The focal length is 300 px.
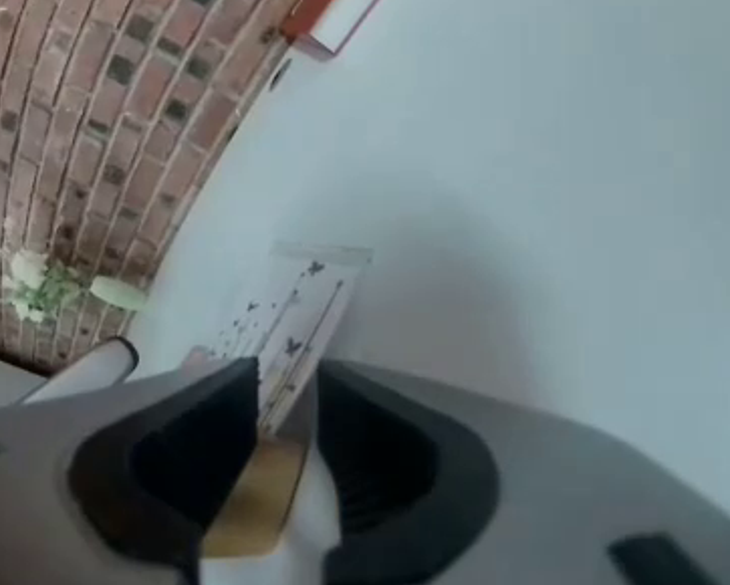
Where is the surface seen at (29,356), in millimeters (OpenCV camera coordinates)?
(-1049, 294, 643)

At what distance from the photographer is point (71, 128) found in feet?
1.024

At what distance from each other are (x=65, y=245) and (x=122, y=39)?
1.518ft

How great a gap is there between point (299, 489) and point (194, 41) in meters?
0.547

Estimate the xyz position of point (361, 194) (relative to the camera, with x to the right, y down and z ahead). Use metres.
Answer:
(0.000, -0.052, 0.159)

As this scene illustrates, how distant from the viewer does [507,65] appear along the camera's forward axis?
107 mm

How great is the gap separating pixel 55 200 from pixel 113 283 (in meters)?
0.215

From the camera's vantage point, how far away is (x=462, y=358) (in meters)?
0.103

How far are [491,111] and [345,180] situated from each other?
90 mm

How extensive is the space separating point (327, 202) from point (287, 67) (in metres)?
0.303

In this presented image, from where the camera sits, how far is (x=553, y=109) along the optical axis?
0.304 ft

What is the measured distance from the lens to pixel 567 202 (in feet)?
0.288

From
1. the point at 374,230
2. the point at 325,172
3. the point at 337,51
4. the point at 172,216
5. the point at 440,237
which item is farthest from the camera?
the point at 172,216

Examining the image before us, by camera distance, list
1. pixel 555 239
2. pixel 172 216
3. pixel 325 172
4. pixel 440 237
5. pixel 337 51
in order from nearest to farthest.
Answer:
pixel 555 239 < pixel 440 237 < pixel 325 172 < pixel 337 51 < pixel 172 216

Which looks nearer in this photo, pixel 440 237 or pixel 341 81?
pixel 440 237

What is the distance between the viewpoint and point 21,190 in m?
0.334

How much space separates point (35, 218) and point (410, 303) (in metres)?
0.745

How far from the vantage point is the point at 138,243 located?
0.528m

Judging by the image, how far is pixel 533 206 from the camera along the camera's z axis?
0.096 meters

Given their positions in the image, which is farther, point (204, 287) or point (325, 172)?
point (204, 287)

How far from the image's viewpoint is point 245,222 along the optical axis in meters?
0.273

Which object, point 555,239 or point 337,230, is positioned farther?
point 337,230

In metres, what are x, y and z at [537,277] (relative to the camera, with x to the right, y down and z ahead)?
(0.052, -0.003, 0.092)
